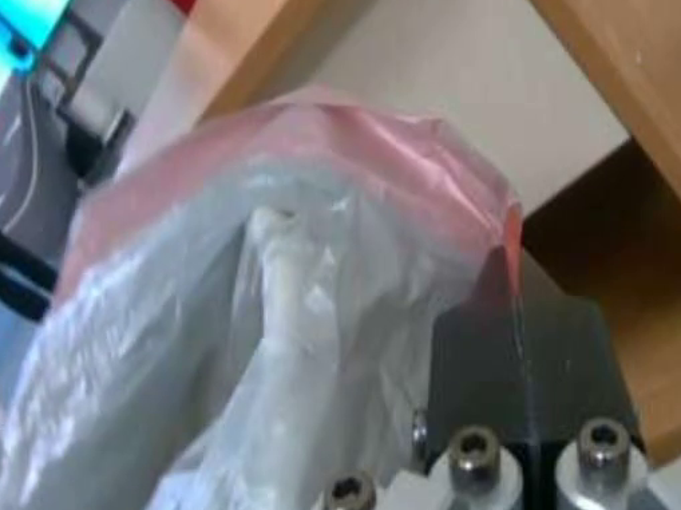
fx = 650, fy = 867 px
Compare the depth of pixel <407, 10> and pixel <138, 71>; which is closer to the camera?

The closer one is pixel <407, 10>.

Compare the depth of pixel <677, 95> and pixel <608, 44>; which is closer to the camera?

The closer one is pixel <608, 44>.

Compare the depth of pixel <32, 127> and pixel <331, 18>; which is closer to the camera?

The closer one is pixel <331, 18>.

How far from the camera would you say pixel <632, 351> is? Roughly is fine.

That's 54 cm.

